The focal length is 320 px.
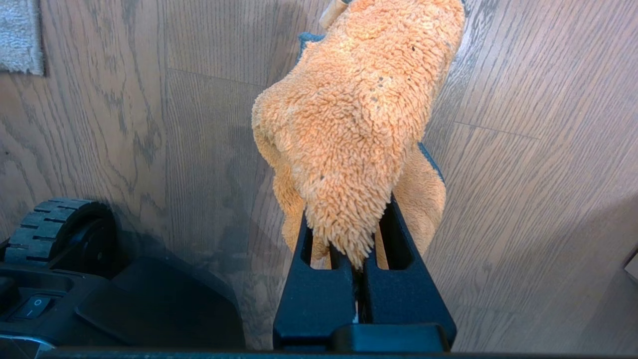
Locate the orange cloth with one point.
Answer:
[349,124]

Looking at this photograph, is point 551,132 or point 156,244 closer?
point 551,132

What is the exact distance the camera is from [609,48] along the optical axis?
0.399 meters

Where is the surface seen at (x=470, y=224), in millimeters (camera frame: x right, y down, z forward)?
(244, 75, 506)

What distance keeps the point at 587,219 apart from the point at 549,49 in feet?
0.873

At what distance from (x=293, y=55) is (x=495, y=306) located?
0.539 m

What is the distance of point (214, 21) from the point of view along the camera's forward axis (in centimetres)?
38.9

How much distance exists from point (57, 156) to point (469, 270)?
672 millimetres

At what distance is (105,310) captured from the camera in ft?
1.054

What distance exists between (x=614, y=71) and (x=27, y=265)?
763mm

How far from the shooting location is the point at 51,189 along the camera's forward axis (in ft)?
1.598

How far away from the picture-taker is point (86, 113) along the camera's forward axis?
0.437m

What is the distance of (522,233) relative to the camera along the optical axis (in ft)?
1.631

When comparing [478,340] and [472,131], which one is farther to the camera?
[478,340]

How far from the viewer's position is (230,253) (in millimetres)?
532

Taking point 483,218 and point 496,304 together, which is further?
point 496,304

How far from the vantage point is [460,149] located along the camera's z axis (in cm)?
45.7

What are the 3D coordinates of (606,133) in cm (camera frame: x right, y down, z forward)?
(39.4, -6.0, 42.6)
